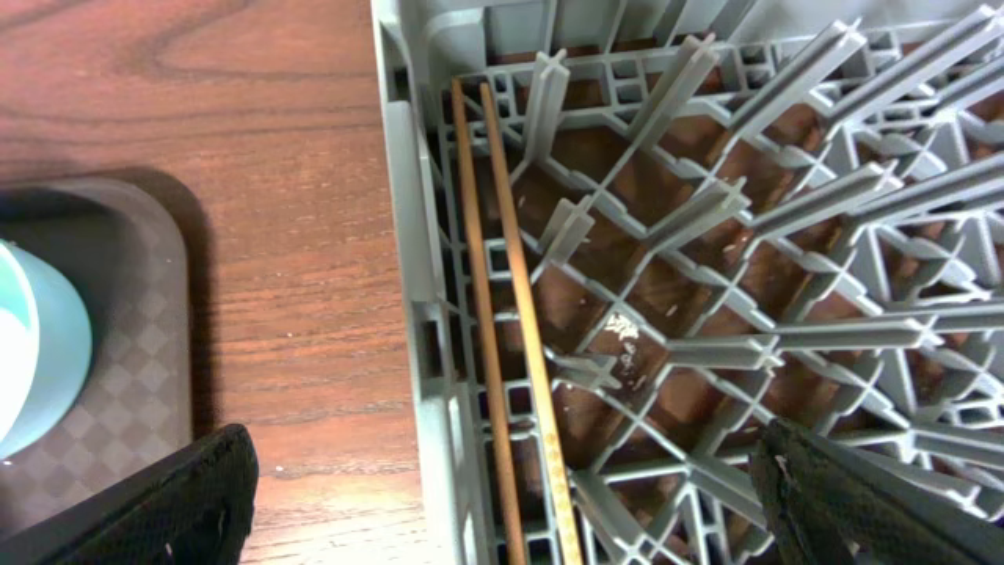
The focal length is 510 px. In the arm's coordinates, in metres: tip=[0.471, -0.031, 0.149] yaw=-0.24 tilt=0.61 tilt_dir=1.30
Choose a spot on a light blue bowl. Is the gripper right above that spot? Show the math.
Light blue bowl: pixel (43, 314)
Going straight down, the gripper lands at: (493, 414)
Gap right in the picture ≈ -0.183 m
Gap up in the picture ≈ 0.041 m
Picture right, in the arm's axes = (cos(yaw), sin(yaw)) = (cos(-0.24), sin(-0.24)) = (0.971, -0.238)
Picture up, in the arm's axes = (-sin(yaw), cos(yaw)) = (0.238, 0.971)
Move = gap right × picture right + gap up × picture up = -0.183 × (0.971, -0.238) + 0.041 × (0.238, 0.971) = (-0.168, 0.083) m
Goal = tip + move = (0.471, -0.031) + (-0.168, 0.083) = (0.303, 0.052) m
Distance to move = √((-0.168)² + 0.083²) = 0.187 m
Lined up (within 0.02 m)? 0.187 ≥ 0.02, so no
